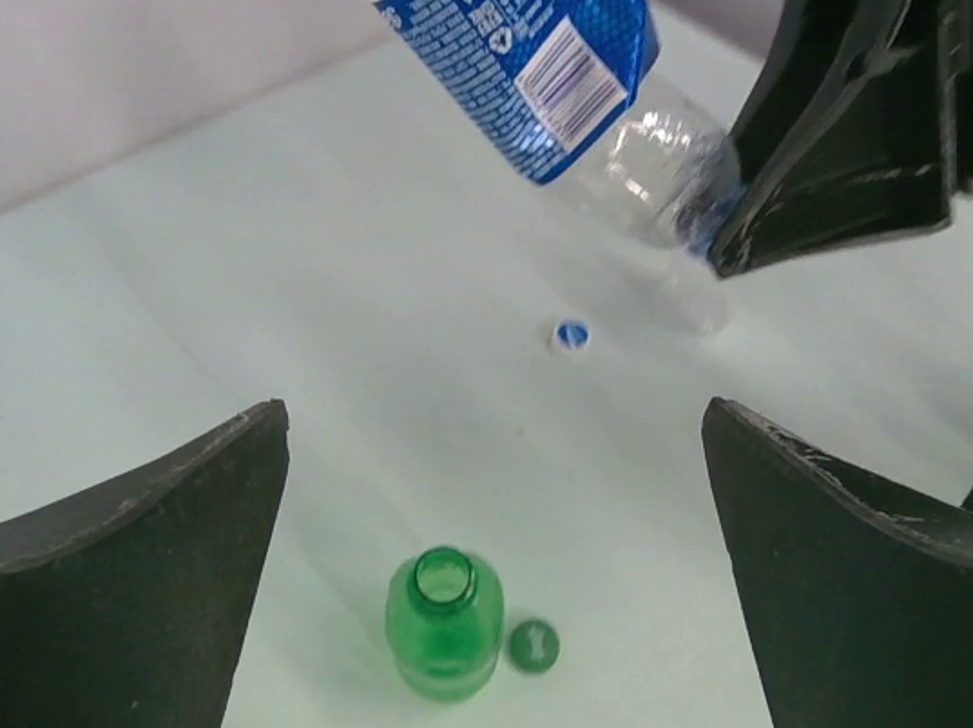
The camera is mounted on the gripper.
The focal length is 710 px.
forward gap from fingertips along the gripper's axis to the uncapped green plastic bottle seen at column 446, row 623 ... 1.4 centimetres
forward gap from fingertips along the gripper's axis to the round green cap seen at column 533, row 645 ... 4.1 centimetres
the uncapped green plastic bottle seen at column 446, row 623 offset from gripper (L/R) ... 2.3 centimetres left
fingertip-to-round green cap seen at column 533, row 645 lateral offset ... 1.9 centimetres right
